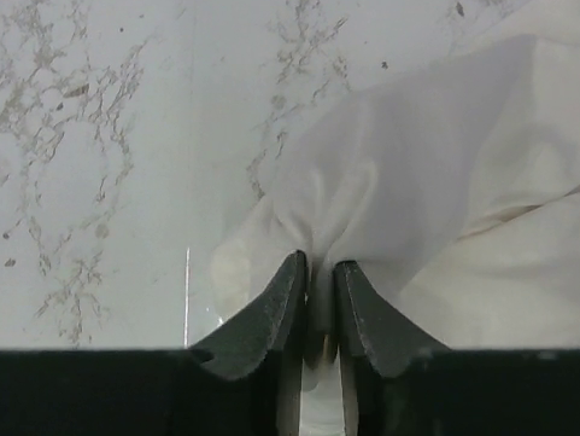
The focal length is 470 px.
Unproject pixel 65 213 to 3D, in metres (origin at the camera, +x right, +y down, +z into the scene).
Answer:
(-0.202, -0.005, 0.441)

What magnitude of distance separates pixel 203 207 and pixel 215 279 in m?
0.063

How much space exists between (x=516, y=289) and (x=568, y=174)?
0.097m

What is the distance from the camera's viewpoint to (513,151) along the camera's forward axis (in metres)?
0.340

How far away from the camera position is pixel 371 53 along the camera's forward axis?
396mm

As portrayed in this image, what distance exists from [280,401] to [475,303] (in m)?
0.317

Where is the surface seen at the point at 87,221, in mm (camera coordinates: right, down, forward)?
(-181, 3, 436)

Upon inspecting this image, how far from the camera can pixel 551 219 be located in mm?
345

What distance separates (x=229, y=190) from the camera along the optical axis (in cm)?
41.1

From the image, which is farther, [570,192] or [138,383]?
[570,192]

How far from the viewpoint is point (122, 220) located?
1.407 ft

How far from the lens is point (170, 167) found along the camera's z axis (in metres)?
0.424

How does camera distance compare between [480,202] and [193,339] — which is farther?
[193,339]

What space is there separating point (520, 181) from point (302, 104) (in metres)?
0.189

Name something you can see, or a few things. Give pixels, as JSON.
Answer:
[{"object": "white t-shirt", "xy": [473, 139]}]

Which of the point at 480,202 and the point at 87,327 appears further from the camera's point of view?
the point at 87,327

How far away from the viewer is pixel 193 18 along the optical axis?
1.420 ft

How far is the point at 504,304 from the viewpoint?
35.2cm
